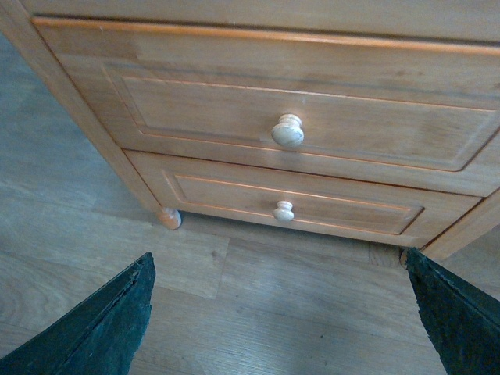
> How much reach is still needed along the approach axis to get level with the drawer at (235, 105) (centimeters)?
17.1 cm
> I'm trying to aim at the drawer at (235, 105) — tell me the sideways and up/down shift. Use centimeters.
2.0 cm left / 0.5 cm up
